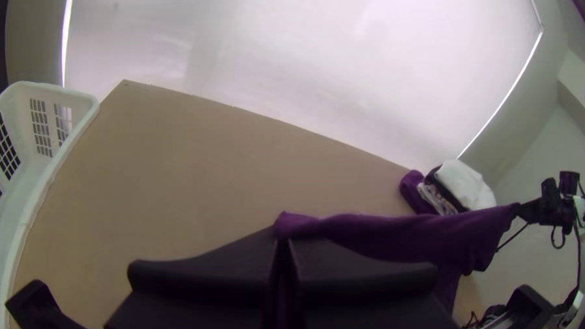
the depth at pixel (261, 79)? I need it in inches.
25.7 in
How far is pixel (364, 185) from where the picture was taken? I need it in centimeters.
59.9 cm
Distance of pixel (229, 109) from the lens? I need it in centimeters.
55.4 cm
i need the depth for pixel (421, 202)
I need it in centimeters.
62.6 cm
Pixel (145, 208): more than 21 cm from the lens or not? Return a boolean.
true
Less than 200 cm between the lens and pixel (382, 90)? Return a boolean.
true
